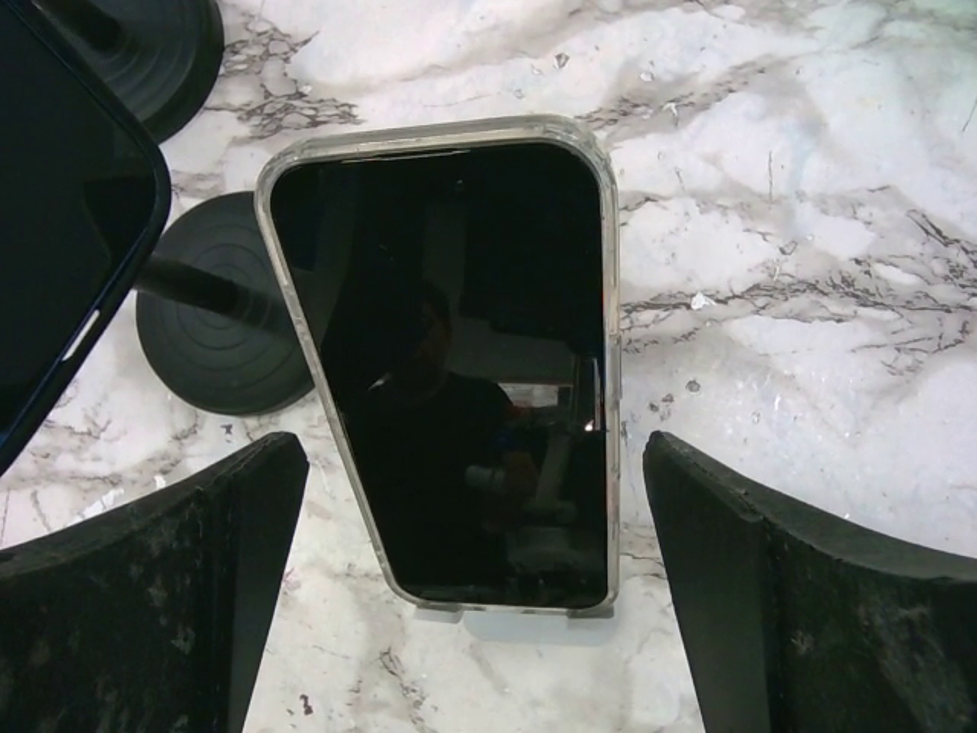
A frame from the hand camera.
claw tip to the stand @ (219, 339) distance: 18.8 cm
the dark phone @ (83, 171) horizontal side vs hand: left
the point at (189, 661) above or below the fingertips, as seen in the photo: below
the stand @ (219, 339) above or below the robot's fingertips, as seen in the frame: above
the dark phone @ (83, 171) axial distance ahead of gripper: 0.9 cm
